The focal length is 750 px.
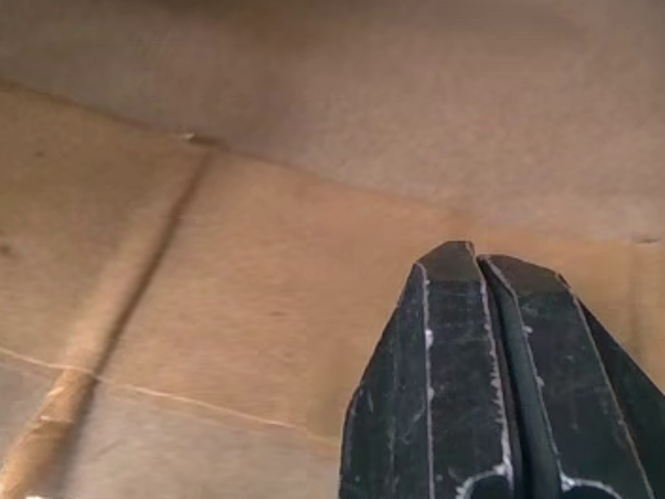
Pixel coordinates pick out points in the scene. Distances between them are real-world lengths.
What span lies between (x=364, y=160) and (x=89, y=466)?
0.059 metres

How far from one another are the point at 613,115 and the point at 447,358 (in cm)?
7.7

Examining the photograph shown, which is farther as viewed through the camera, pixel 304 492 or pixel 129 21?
pixel 129 21

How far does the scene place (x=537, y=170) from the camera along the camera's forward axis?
0.120m

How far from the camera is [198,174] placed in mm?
119

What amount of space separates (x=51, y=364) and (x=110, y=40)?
0.059 meters

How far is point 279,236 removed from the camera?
114 millimetres

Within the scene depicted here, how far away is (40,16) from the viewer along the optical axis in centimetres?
13.2

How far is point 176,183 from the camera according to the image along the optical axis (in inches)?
4.63

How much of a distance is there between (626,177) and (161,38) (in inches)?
3.30

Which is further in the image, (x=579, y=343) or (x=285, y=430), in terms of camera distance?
(x=285, y=430)

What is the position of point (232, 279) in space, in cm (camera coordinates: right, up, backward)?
(-1.4, -0.4, -10.9)

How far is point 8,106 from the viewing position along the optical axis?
4.85 inches

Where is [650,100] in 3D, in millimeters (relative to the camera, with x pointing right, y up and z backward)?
(57, 27, -127)

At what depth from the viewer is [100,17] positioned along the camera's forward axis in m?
0.133

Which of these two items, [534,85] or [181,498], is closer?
[181,498]

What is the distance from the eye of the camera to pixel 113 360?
102 millimetres

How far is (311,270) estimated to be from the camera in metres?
0.110

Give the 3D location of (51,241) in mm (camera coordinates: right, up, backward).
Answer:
(-40, 1, -111)

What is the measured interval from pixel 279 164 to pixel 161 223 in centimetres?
2.1
